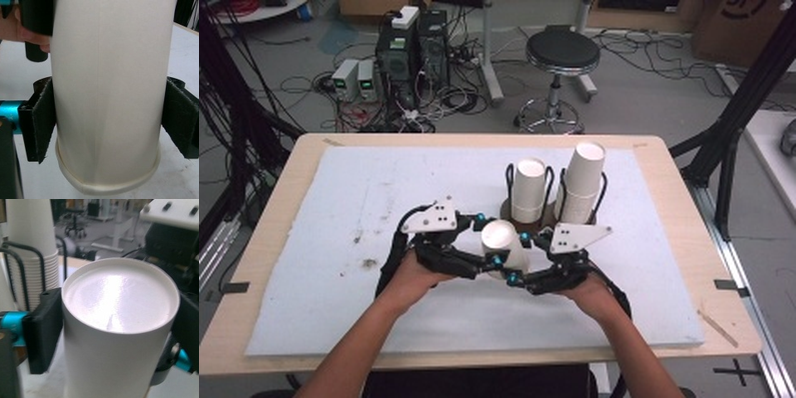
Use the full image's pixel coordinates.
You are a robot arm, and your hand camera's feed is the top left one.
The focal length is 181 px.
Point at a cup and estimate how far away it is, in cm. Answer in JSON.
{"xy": [105, 83], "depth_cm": 7.3}
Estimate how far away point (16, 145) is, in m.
0.20
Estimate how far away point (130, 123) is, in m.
0.08
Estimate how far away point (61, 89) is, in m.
0.08
